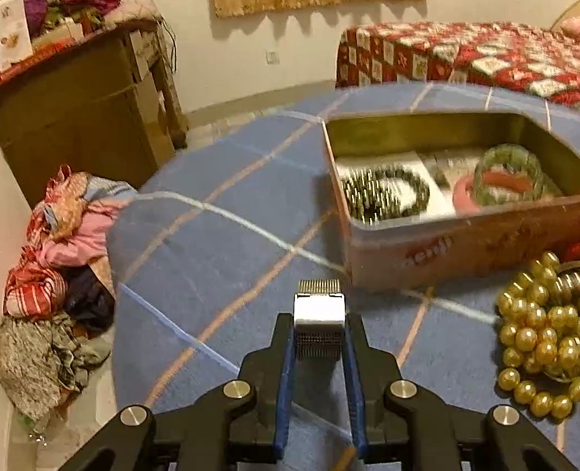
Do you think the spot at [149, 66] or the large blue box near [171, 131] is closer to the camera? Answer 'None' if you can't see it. None
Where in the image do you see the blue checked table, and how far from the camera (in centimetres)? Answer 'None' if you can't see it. [223, 242], 23.4 cm
